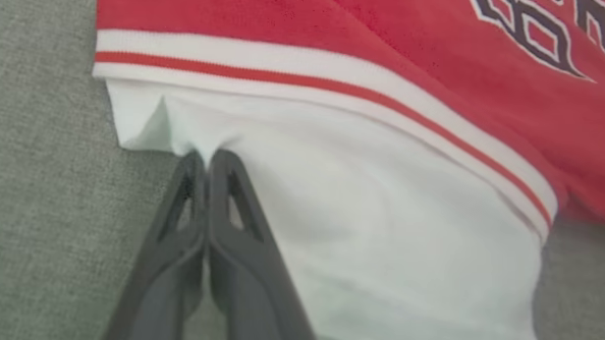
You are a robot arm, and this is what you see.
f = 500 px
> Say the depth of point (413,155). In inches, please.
6.4
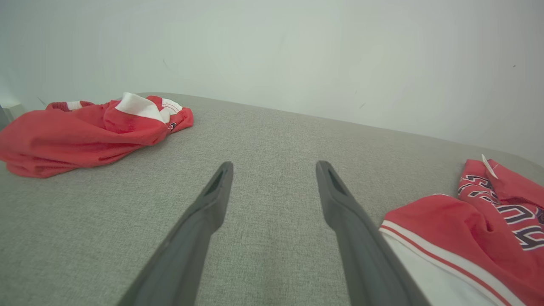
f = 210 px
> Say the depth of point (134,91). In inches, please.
24.7
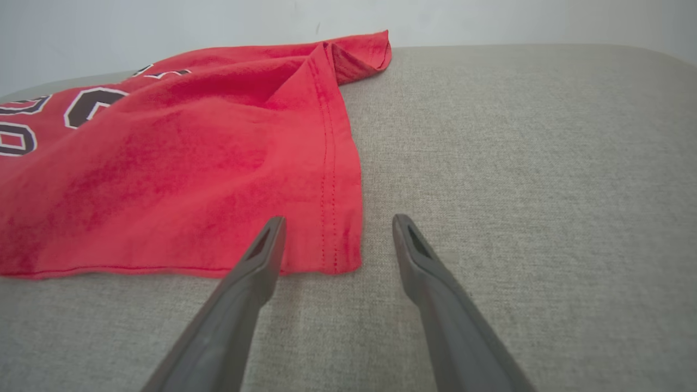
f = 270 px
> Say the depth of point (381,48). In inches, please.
10.7
